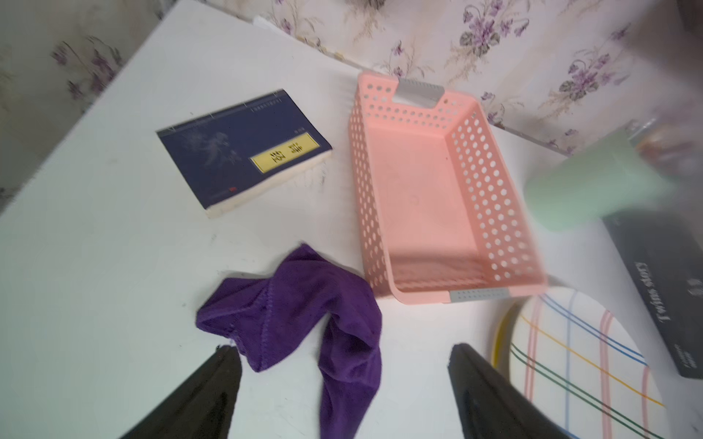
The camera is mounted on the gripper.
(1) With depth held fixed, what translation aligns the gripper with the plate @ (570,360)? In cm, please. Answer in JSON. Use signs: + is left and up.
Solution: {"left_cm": -29.0, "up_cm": -21.2}
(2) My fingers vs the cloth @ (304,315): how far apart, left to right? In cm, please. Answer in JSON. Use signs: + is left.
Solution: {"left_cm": 4.4}
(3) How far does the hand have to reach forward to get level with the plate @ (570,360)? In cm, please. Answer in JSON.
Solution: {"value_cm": 14.3}
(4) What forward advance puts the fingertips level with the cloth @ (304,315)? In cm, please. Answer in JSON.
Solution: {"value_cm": 12.3}
